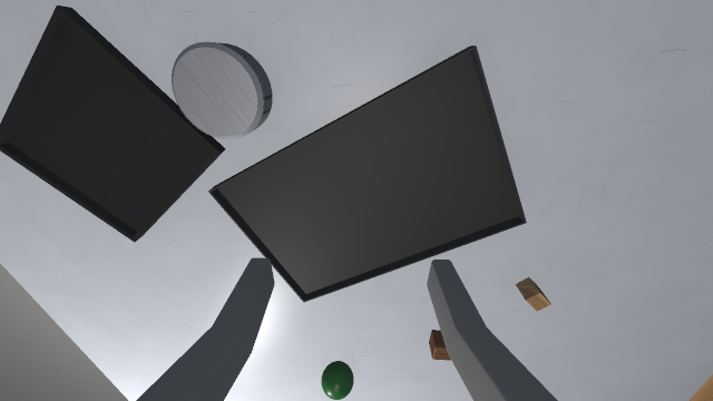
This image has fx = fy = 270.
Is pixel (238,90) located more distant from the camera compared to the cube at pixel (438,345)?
no
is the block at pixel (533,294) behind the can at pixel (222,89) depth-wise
yes
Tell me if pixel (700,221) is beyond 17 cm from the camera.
yes
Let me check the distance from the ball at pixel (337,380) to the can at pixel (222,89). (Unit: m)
0.457
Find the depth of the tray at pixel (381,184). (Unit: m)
0.318
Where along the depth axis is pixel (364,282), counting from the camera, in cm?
39.8
